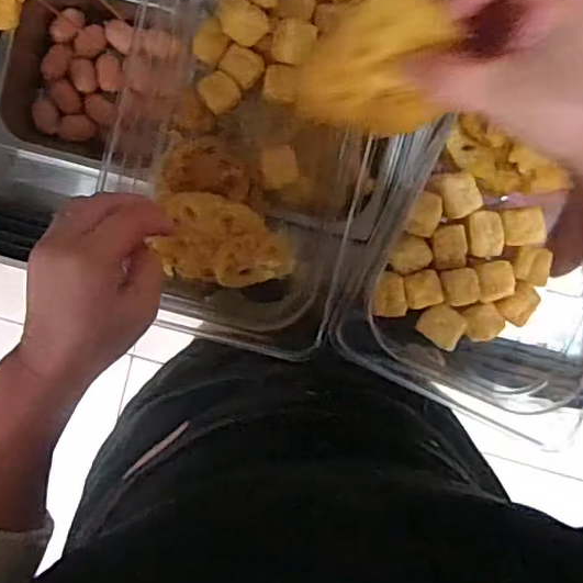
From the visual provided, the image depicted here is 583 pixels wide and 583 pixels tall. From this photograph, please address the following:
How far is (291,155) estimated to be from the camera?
46.7cm

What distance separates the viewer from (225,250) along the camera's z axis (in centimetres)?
47.8

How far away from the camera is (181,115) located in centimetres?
47.5

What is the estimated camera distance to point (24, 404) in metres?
0.336

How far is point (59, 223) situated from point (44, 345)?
0.072m

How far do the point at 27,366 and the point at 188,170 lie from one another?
209 mm

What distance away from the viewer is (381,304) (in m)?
0.490

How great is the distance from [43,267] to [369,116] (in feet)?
0.664

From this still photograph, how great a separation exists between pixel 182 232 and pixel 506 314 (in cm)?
25.5

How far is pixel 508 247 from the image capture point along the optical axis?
0.493m

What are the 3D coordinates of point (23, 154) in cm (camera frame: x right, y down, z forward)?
(-23.4, -12.1, 49.7)

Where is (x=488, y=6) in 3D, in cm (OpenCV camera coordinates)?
(8.7, -13.1, 27.6)

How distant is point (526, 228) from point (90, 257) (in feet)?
1.072

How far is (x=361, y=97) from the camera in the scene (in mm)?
312

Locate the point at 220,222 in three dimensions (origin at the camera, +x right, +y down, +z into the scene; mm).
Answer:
(-58, -57, 470)

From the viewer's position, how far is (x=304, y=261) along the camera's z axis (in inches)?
20.14

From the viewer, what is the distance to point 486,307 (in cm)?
49.5
